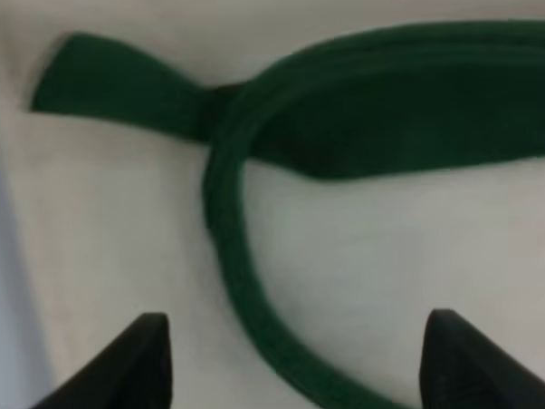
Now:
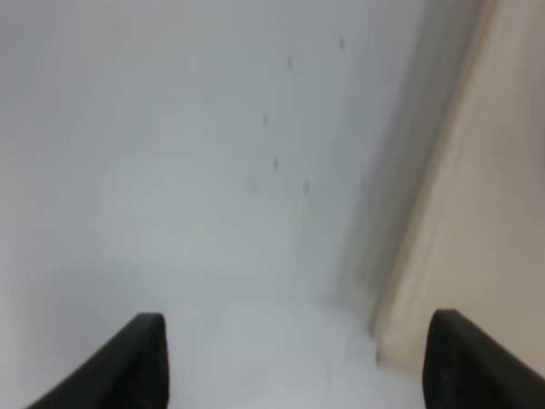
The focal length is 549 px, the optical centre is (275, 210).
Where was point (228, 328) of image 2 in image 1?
out of view
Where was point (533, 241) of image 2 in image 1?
out of view
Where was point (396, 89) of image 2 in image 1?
out of view
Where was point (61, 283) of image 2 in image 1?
out of view
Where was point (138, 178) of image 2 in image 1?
out of view
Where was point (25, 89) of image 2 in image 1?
out of view
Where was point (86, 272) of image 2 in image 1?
out of view
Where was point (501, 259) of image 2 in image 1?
out of view
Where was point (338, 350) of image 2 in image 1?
out of view
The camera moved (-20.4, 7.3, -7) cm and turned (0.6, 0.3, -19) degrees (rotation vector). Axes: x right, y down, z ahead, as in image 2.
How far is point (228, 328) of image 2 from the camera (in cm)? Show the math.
In image 1: out of view, so can't triangulate
Estimated depth ≈ 31.1 cm
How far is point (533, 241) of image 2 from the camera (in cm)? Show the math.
In image 1: out of view, so can't triangulate
Estimated depth ≈ 29.6 cm
